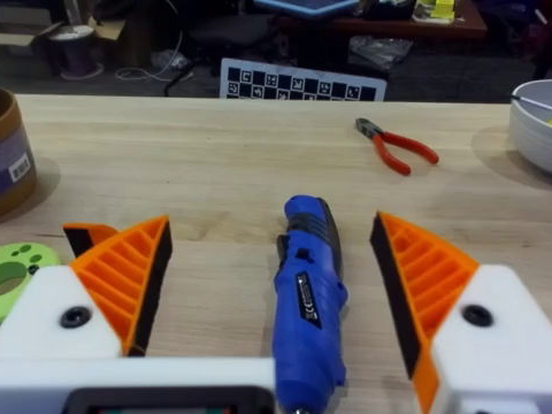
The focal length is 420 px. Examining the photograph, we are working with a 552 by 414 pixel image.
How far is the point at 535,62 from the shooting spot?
326.0 cm

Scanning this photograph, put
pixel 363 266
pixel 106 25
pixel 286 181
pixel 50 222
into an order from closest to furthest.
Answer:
1. pixel 363 266
2. pixel 50 222
3. pixel 286 181
4. pixel 106 25

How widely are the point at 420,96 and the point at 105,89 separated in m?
2.180

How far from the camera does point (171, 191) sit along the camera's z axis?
0.467 m

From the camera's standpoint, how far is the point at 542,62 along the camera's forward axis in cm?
241.5

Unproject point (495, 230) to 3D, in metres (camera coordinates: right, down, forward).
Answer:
(0.218, 0.023, 0.424)

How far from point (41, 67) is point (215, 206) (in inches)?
133.37

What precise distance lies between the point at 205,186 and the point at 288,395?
27.2 cm

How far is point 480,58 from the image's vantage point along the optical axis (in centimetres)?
335.3

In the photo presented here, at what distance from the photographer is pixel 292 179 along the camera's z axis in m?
0.487

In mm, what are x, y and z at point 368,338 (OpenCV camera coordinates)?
(71, 102, 328)

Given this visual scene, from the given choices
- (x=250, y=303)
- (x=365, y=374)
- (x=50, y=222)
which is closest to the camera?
(x=365, y=374)

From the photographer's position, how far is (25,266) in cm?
35.4

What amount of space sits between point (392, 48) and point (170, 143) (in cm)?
316.8

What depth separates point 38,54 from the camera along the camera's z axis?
10.233ft

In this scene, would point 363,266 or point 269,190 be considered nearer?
point 363,266

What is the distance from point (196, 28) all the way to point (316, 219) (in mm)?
2371

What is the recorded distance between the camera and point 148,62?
130.74 inches

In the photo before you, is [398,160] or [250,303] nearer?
[250,303]

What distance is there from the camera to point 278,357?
0.272m

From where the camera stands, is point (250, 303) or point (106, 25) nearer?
point (250, 303)

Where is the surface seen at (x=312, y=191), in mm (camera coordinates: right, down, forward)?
(40, -17, 470)

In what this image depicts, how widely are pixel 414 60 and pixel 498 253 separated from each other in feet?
10.696
